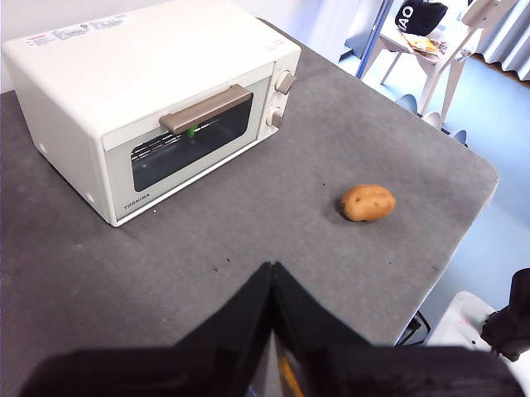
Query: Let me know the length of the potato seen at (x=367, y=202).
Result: Taking its longest dimension, the potato seen at (x=367, y=202) measures about 0.091 m.
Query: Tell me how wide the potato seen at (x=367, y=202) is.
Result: A gripper closing on the potato seen at (x=367, y=202) needs an opening of about 0.061 m.
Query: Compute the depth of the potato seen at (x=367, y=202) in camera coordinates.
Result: In camera coordinates, the potato seen at (x=367, y=202) has a depth of 0.628 m.
